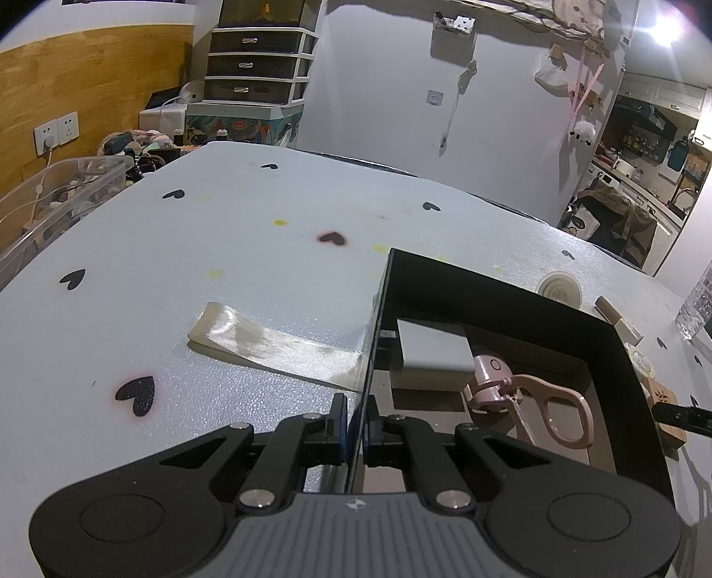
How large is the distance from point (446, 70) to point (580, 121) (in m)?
0.540

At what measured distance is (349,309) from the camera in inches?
10.40

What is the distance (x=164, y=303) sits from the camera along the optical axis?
22.8cm

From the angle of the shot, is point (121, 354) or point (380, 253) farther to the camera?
point (380, 253)

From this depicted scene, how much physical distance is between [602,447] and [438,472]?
0.705ft

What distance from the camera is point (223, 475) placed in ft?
0.224

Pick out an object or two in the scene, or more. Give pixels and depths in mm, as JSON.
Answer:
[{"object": "grey block", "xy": [434, 351], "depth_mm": 207}, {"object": "black box", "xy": [623, 356], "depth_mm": 192}]

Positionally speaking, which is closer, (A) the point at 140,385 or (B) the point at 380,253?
(A) the point at 140,385

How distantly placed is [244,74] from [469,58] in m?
0.775

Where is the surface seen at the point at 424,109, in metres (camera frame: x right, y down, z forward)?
(0.253, -0.789, 1.015)

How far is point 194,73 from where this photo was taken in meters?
0.956

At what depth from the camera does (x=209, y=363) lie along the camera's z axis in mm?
201

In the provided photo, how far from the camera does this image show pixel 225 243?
0.297m

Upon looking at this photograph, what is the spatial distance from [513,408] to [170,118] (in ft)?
4.042

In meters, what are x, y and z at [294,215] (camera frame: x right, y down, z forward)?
(-0.069, -0.125, 0.361)

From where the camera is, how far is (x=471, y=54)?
0.824m

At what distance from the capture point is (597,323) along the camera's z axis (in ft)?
0.698

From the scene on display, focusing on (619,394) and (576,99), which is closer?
(619,394)
